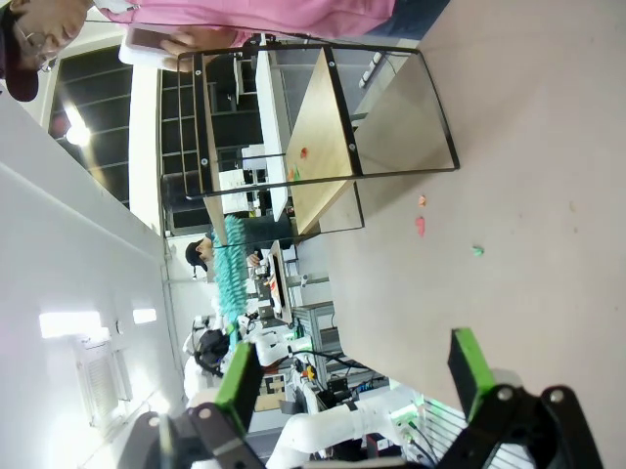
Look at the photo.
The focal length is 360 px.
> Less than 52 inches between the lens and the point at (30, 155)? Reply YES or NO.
NO
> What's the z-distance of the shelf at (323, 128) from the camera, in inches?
20 inches
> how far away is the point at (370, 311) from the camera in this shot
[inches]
34 inches
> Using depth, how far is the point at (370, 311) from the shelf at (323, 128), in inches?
20 inches
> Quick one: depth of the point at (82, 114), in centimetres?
449 centimetres
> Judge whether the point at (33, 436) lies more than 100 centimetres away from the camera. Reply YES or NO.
YES
